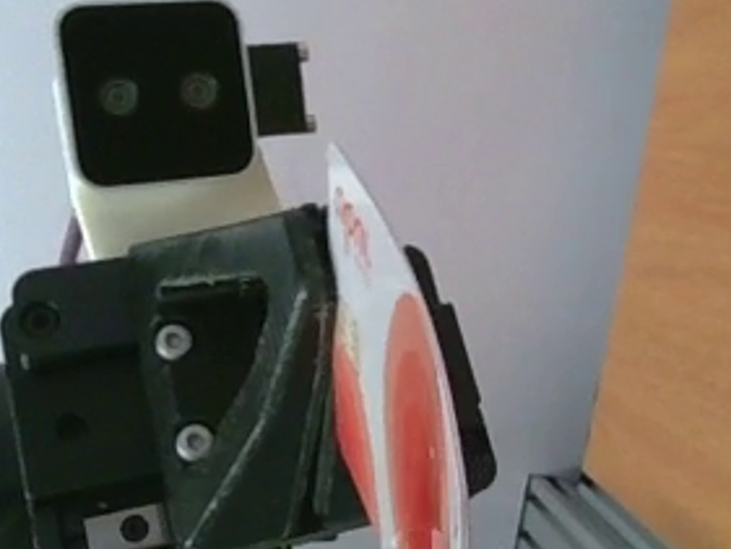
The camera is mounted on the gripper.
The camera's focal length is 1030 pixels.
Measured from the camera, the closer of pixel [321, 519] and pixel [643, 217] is pixel [321, 519].
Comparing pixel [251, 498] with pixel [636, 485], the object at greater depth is pixel [636, 485].
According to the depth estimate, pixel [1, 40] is 656 mm from the camera.
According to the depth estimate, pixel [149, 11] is 236 mm from the camera.
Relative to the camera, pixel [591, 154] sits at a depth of 727 mm.
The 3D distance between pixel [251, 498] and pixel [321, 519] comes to 20 mm.
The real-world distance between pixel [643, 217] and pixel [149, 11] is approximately 467 mm.
